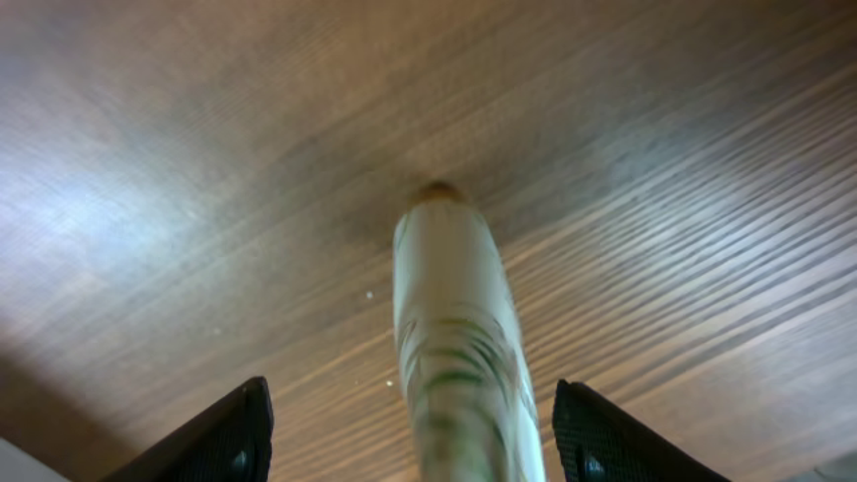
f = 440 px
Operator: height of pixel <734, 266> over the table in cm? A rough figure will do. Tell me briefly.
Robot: It's 0 cm up.
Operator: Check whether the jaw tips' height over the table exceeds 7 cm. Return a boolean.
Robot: true
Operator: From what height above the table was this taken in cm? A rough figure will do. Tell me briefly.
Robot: The camera is at 23 cm.
